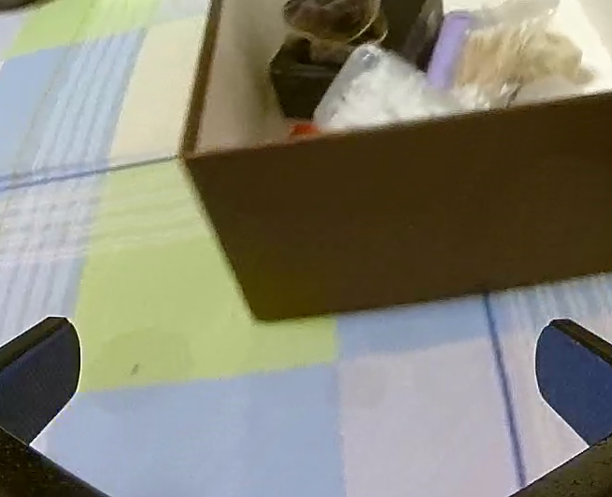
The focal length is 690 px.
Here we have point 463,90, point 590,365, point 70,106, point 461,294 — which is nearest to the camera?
point 590,365

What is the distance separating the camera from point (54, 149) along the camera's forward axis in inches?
19.41

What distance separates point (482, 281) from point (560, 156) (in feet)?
0.279

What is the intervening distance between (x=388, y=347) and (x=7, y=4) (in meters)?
0.561

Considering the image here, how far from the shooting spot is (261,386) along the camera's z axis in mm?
337

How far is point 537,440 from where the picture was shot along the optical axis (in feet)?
0.948

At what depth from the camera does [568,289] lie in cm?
33.6

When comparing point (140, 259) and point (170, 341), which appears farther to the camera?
point (140, 259)

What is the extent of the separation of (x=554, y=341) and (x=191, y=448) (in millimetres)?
231

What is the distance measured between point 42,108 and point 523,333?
407 mm

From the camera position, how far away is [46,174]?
47.7 cm

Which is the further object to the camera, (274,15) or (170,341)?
(274,15)

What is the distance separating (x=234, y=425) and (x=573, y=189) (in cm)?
18.8

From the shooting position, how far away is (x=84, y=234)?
0.431 m

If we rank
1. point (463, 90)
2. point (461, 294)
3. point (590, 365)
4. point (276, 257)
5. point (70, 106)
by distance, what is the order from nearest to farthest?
point (590, 365) → point (276, 257) → point (461, 294) → point (463, 90) → point (70, 106)

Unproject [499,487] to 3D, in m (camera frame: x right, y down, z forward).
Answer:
(0.081, 0.103, 0.279)

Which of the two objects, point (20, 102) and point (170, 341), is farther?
point (20, 102)

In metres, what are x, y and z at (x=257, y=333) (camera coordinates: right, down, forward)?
(-0.025, 0.044, 0.358)

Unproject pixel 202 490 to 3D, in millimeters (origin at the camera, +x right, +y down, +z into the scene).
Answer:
(-47, 111, 304)

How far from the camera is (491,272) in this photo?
1.086 ft

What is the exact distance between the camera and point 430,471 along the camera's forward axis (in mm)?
291

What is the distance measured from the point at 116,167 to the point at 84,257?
7.9 centimetres

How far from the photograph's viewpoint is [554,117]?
10.09 inches
